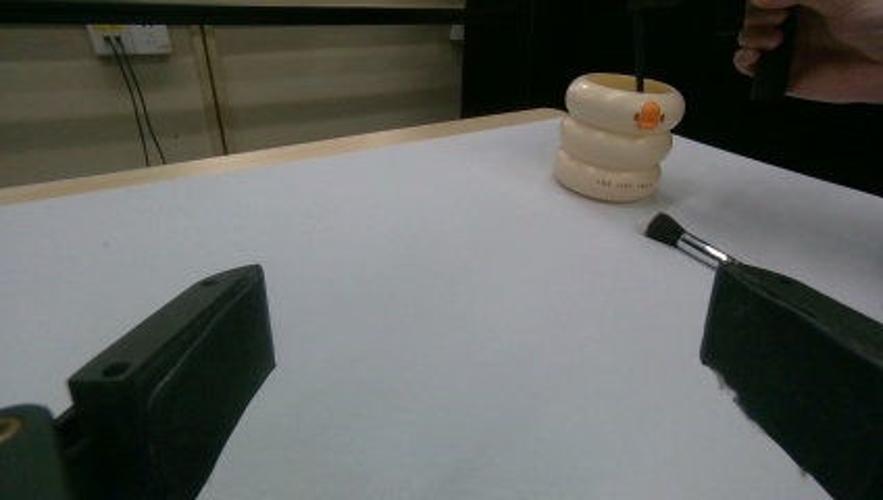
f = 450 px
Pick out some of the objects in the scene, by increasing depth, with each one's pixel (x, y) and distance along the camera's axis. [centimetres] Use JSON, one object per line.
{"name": "black makeup brush", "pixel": [806, 367], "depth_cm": 8.6}
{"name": "cream ceramic cup", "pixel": [615, 138], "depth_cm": 38.7}
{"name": "white power outlet", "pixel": [134, 38], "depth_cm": 116.3}

